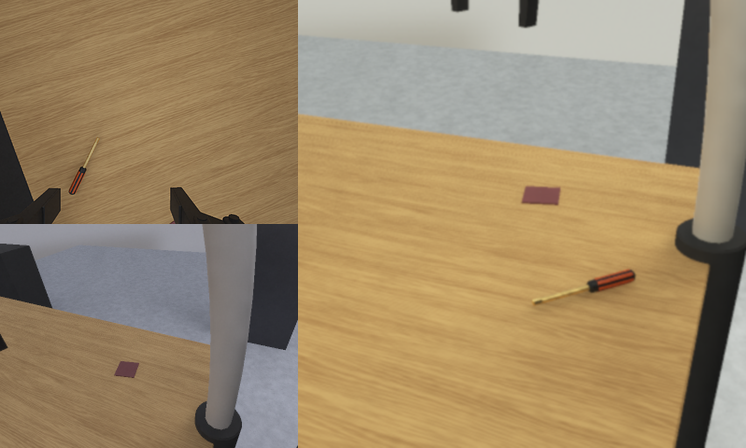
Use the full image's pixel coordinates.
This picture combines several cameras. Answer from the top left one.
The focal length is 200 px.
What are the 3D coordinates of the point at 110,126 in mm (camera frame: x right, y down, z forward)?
(-84, 32, 430)

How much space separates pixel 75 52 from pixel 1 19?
0.161 m

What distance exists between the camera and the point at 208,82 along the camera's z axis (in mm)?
460

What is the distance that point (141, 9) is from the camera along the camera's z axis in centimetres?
43.3

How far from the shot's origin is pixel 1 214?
2.102 feet

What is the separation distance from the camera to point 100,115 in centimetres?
42.6

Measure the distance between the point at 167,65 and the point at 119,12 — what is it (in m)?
0.154

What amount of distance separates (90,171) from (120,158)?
0.072m

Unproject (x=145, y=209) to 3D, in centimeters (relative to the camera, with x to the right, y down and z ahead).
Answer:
(-0.8, 21.7, 44.7)

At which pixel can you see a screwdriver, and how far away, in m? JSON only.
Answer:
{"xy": [81, 171], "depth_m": 0.409}

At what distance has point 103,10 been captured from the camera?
42.1cm

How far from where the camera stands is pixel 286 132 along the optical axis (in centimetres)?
49.2

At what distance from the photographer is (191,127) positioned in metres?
0.457

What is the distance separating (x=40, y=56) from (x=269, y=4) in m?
0.523

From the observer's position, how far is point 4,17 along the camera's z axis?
0.392 metres
